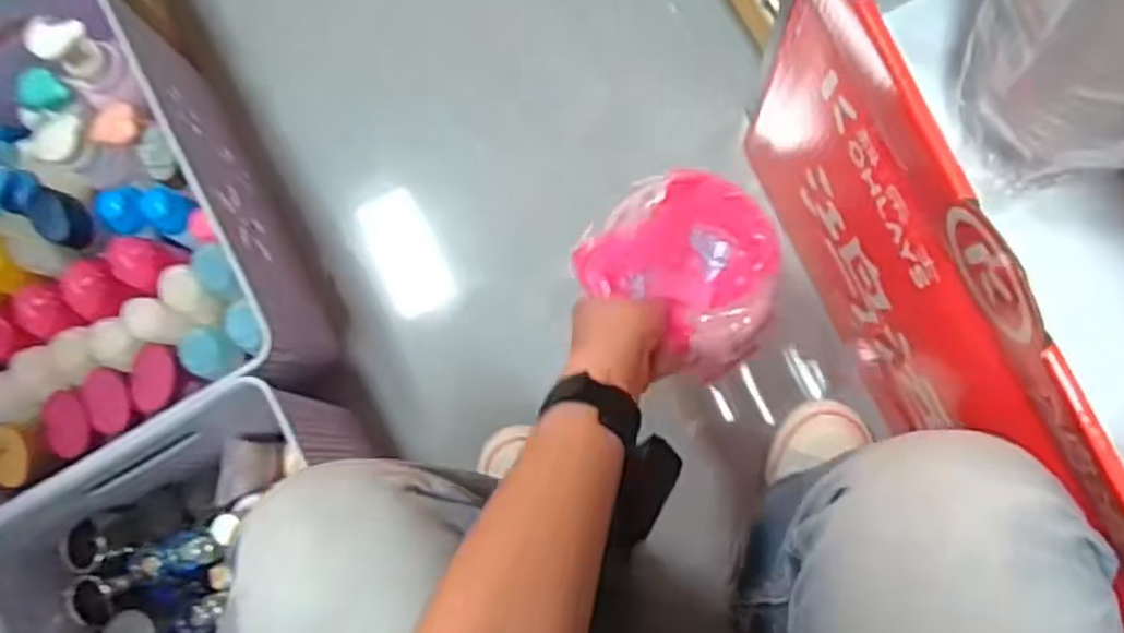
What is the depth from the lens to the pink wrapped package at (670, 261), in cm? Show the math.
Edges: (620, 202), (755, 349)
Real span across the view ~ 15.5 cm
Span in pixels = sqrt((755 - 620)**2 + (349 - 202)**2) = 200 px
Focal length ~ 840 px
Distance from the camera = focal length * real span / span in pixels = 840 * 15.5 / 200 = 65.1 cm
